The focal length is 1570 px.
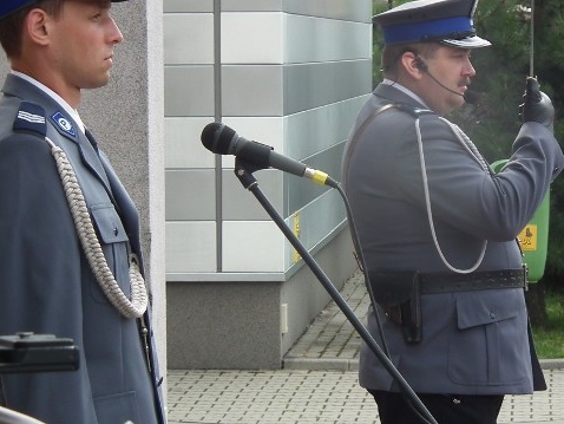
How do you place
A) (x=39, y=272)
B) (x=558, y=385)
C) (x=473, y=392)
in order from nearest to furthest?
1. (x=39, y=272)
2. (x=473, y=392)
3. (x=558, y=385)

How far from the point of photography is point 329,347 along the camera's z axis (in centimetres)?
1038

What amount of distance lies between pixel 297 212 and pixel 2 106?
7.57 m

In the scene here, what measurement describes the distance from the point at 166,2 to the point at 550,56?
2659 millimetres

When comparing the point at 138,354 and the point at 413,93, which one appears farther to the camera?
the point at 413,93

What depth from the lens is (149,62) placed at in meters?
5.33

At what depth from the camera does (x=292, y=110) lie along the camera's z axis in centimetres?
1021

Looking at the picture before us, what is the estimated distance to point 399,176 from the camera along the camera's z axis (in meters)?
4.25

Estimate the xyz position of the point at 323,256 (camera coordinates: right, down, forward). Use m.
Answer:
(0.32, 0.35, 12.13)

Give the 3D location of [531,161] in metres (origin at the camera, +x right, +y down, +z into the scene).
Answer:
(0.69, -0.14, 4.33)

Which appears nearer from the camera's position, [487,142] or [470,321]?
[470,321]

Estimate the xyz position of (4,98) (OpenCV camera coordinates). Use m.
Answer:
(-0.52, -0.21, 2.98)

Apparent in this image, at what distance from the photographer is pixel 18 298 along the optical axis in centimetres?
274

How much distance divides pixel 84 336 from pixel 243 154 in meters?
0.76

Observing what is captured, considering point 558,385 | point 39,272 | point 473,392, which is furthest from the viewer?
point 558,385

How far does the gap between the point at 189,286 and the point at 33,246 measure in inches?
281

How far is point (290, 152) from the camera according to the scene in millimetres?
10177

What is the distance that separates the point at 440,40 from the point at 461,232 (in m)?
0.57

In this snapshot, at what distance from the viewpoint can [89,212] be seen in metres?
2.87

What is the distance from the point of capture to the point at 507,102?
10.5 m

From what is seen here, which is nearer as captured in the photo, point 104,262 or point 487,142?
point 104,262

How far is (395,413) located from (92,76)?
1.62 m

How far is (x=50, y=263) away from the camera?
2.75m
